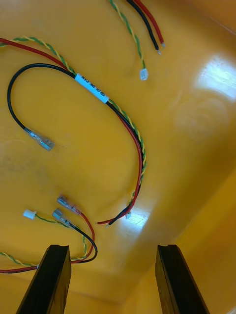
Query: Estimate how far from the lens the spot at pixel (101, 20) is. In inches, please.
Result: The camera is 4.1 in from the spot at pixel (101, 20).
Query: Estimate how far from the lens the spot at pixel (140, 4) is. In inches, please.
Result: The camera is 4.0 in from the spot at pixel (140, 4).
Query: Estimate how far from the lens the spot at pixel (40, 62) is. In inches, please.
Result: The camera is 4.4 in from the spot at pixel (40, 62).
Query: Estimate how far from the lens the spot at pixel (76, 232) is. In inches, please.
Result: The camera is 6.7 in from the spot at pixel (76, 232).
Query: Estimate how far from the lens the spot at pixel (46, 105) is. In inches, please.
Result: The camera is 4.9 in from the spot at pixel (46, 105).
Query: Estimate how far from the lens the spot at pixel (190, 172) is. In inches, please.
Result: The camera is 5.8 in from the spot at pixel (190, 172).
